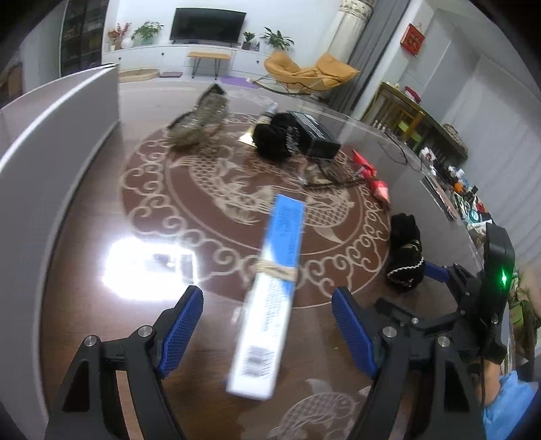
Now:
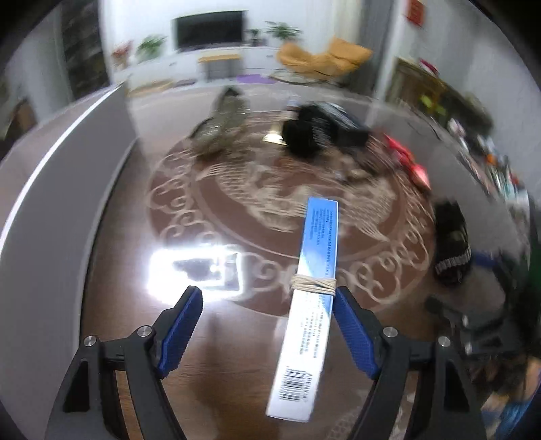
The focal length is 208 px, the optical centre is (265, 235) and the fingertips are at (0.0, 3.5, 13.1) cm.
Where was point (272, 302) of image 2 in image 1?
[229, 286]
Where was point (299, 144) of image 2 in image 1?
[269, 148]
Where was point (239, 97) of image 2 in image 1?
[221, 97]
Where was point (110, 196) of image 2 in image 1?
[85, 172]
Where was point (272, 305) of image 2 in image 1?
[228, 288]
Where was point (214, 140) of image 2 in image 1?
[192, 133]
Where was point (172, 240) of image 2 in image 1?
[140, 220]
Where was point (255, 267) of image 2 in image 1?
[215, 253]
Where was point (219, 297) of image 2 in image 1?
[179, 277]
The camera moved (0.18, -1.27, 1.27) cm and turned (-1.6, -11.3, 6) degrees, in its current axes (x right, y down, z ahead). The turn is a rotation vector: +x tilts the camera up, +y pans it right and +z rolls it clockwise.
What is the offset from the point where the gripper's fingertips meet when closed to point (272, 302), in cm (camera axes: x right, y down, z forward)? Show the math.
Match in image 1: (229, 286)
Lens distortion: small
With the camera's turn undone = (229, 286) rotated by (1.6, 11.3, -6) degrees = (276, 281)
Disparity in y = 281 − 302 = -21 px
Pixels from centre = 281 − 235 = 46 px
Depth = (focal length × move down − pixels from centre × move ahead) / disparity = (208 × (-1.27) − 46 × 1.27) / (-21) = (-264.16 − 58.42) / (-21) = -322.58 / (-21) = 15.4 cm
Right of the camera ≈ 0.5 cm
Down from the camera ≈ 5.1 cm
Offset = (right, down, depth) − fingertips = (0.5, 5.1, 15.4) − (0.0, 3.5, 13.1) = (0.5, 1.6, 2.3) cm
Would closing now pinch that exact spot? no
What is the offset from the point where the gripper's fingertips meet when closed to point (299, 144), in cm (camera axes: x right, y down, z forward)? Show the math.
Match in image 1: (269, 148)
Lens distortion: small
With the camera's turn undone = (269, 148) rotated by (1.6, 11.3, -6) degrees = (301, 137)
Disparity in y = 137 − 144 = -7 px, too small to triangulate
Depth by eye ≈ 23.2 cm
Right of the camera ≈ 4.1 cm
Down from the camera ≈ -11.0 cm
Offset = (right, down, depth) − fingertips = (4.1, -11.0, 23.2) − (0.0, 3.5, 13.1) = (4.1, -14.5, 10.1) cm
Would closing now pinch that exact spot? no
